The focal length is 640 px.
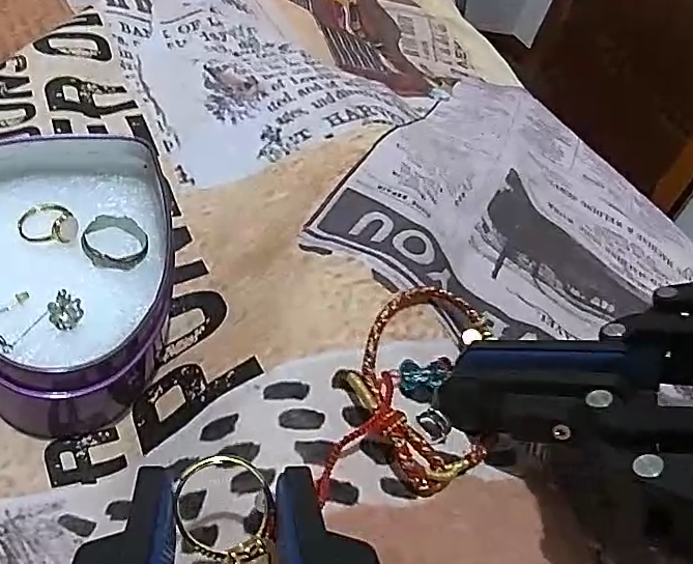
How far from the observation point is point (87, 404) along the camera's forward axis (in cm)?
16.5

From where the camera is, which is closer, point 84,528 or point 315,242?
point 84,528

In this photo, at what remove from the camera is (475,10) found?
2049 mm

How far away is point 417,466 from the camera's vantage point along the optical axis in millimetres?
158

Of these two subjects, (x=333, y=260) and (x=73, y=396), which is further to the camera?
(x=333, y=260)

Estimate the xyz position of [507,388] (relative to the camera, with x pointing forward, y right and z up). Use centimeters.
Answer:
(16.5, 4.3, -2.7)

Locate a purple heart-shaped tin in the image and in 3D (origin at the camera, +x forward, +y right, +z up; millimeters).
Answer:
[61,387], at (153, -74, -27)

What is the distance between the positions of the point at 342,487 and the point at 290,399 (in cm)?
2.8

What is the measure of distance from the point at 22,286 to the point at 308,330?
86mm

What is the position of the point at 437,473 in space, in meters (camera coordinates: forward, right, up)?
(0.158, 0.025, -0.048)

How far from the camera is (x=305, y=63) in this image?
0.320 meters

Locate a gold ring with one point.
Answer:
(227, 522)

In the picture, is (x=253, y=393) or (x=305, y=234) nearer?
(x=253, y=393)

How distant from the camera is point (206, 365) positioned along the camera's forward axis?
183 millimetres

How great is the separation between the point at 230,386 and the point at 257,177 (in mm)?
113

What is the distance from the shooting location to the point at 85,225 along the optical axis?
194mm

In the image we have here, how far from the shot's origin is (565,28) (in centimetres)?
203.5

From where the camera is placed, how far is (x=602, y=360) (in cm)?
16.2

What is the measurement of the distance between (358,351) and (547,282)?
11.8 centimetres
